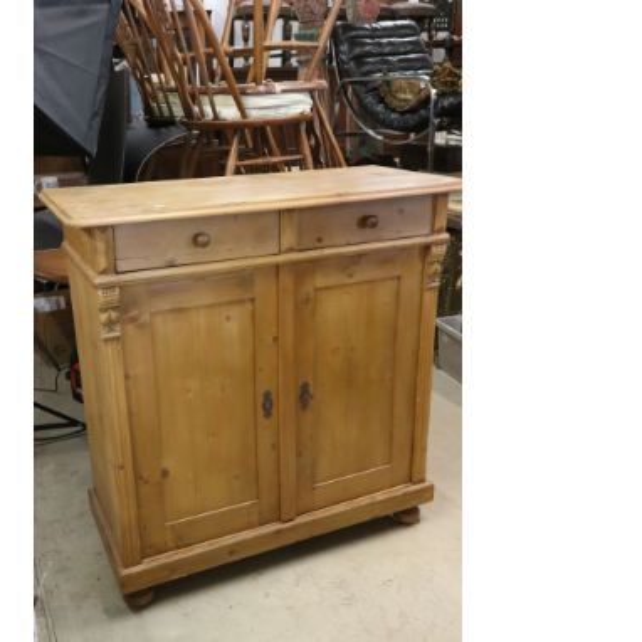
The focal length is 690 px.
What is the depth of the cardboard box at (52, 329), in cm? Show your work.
Opposite edges: (51, 291), (60, 370)
Physical size ≈ 32.7 cm
Size in pixels = √((60 − 51)² + (370 − 291)²) = 80 px
Depth = focal length × physical size / size in pixels = 690 × 32.7 / 80 = 282.0 cm
